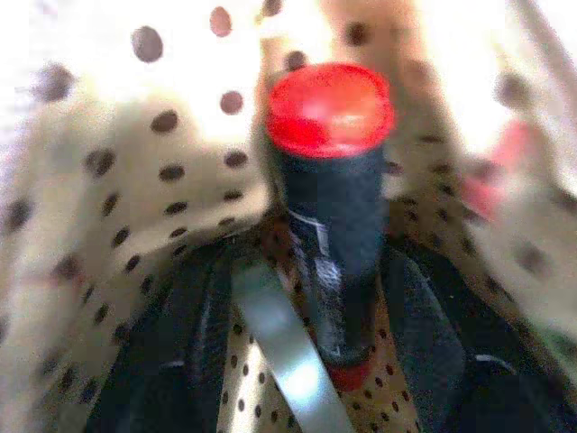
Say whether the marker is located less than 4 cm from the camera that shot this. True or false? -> False.
